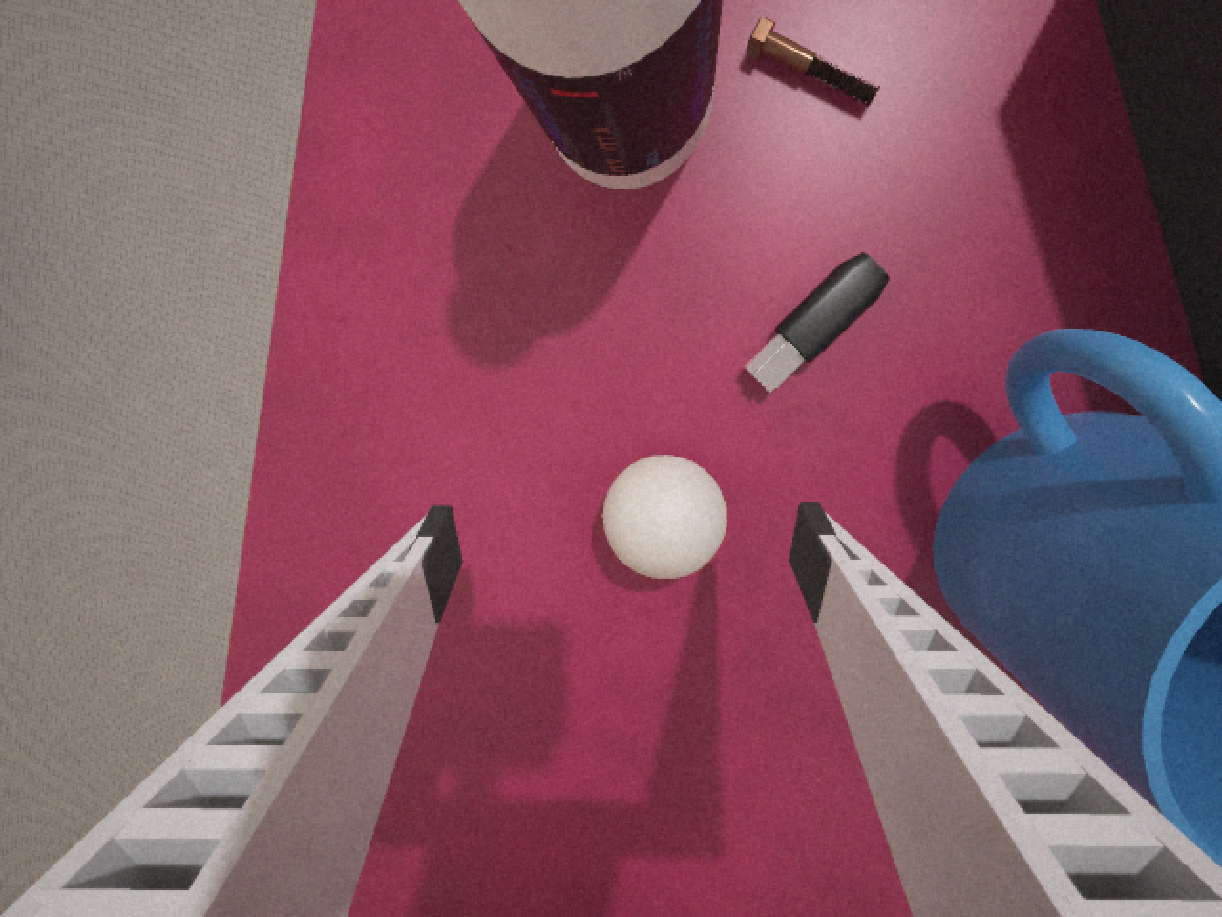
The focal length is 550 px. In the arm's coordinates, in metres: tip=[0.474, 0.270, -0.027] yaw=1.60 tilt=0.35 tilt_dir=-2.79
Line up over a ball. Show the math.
Ball: at (665, 516)
Going straight down, the gripper lands at: (637, 495)
Gap right in the image ≈ 0.008 m
Gap up in the image ≈ -0.004 m
Image right, in the arm's axes = (cos(yaw), sin(yaw)) = (cos(1.60), sin(1.60)) = (-0.029, 1.000)
Image up, in the arm's axes = (-sin(yaw), cos(yaw)) = (-1.000, -0.029)
Move = gap right × image right + gap up × image up = 0.008 × (-0.029, 1.000) + (-0.004) × (-1.000, -0.029) = (0.004, 0.008) m
New position = tip + move = (0.474, 0.270) + (0.004, 0.008) = (0.478, 0.278) m
Length of the move = √(0.004² + 0.008²) = 0.009 m
Lined up before the move (within 0.02 m)? 0.009 < 0.02, so yes
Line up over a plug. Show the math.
Plug: at (820, 319)
Going straight down, the gripper lands at: (637, 495)
Gap right in the image ≈ 0.055 m
Gap up in the image ≈ 0.051 m
Image right, in the arm's axes = (cos(yaw), sin(yaw)) = (cos(1.60), sin(1.60)) = (-0.029, 1.000)
Image up, in the arm's axes = (-sin(yaw), cos(yaw)) = (-1.000, -0.029)
Move = gap right × image right + gap up × image up = 0.055 × (-0.029, 1.000) + 0.051 × (-1.000, -0.029) = (-0.053, 0.054) m
New position = tip + move = (0.474, 0.270) + (-0.053, 0.054) = (0.421, 0.324) m
Length of the move = √((-0.053)² + 0.054²) = 0.076 m
Lined up before the move (within 0.02 m)? 0.076 ≥ 0.02, so no
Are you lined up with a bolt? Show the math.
Bolt: at (804, 62)
Going straight down, the gripper lands at: (637, 495)
Gap right in the image ≈ 0.047 m
Gap up in the image ≈ 0.125 m
Image right, in the arm's axes = (cos(yaw), sin(yaw)) = (cos(1.60), sin(1.60)) = (-0.029, 1.000)
Image up, in the arm's axes = (-sin(yaw), cos(yaw)) = (-1.000, -0.029)
Move = gap right × image right + gap up × image up = 0.047 × (-0.029, 1.000) + 0.125 × (-1.000, -0.029) = (-0.126, 0.043) m
New position = tip + move = (0.474, 0.270) + (-0.126, 0.043) = (0.348, 0.313) m
Length of the move = √((-0.126)² + 0.043²) = 0.133 m
Lined up (within 0.02 m)? 0.133 ≥ 0.02, so no
